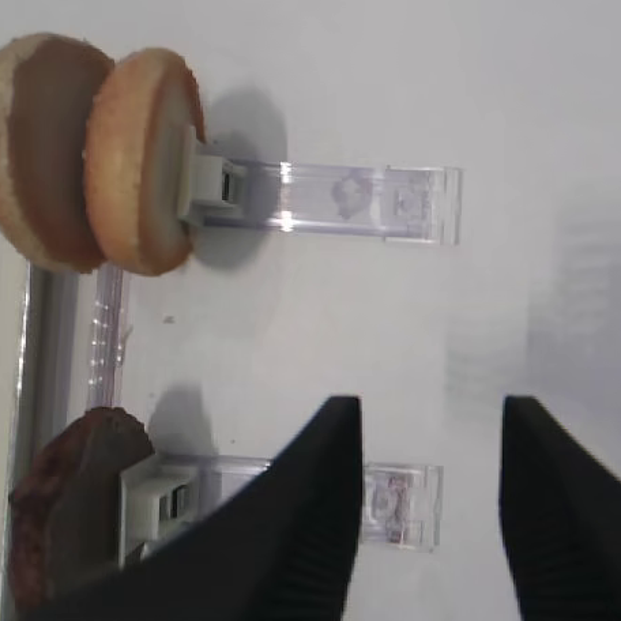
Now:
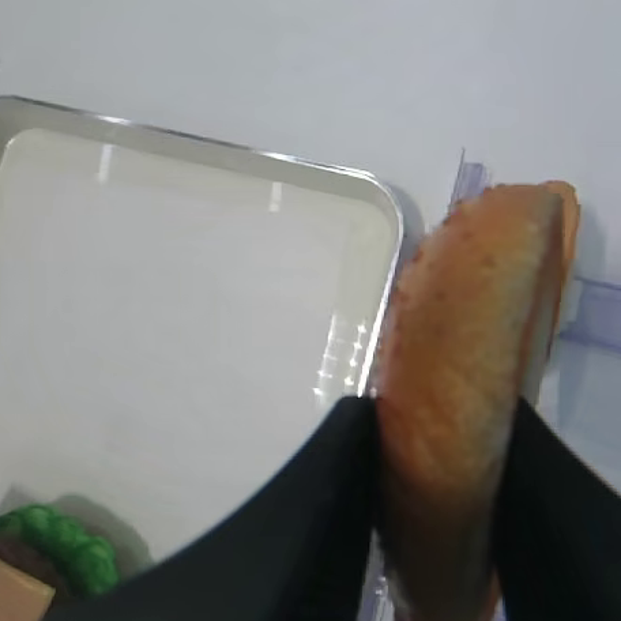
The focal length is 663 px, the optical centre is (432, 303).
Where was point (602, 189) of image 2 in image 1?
[258, 65]
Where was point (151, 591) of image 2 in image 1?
on the gripper
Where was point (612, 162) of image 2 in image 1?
[263, 35]
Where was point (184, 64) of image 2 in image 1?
out of view
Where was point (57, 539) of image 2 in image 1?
out of view
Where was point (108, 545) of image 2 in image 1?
out of view
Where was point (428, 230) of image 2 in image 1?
hidden
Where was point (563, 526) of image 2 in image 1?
on the gripper
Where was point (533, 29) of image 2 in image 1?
out of view
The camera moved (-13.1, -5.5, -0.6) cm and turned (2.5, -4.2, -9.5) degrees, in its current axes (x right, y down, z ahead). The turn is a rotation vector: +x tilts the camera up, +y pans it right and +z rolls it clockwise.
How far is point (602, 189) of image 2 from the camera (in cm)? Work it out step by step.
Same point in image 1: (258, 65)
Lens distortion: small
Without the rotation = (258, 65) rotated by (-2.5, 4.2, 9.5) degrees = (349, 80)
Shift in x = 349 − 602 = -253 px
Pixels from centre = 349 − 432 = -83 px
Depth = (focal length × move right − pixels from centre × move ahead) ÷ shift = (663 × (-13.1) − (-83) × (-0.6)) ÷ (-253) = (-8685.3 − 49.8) ÷ (-253) = -8735.1 ÷ (-253) = 34.5 cm
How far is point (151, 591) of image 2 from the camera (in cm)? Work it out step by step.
Same point in image 1: it moves with the camera, so can't triangulate
Estimated depth ≈ 6.1 cm
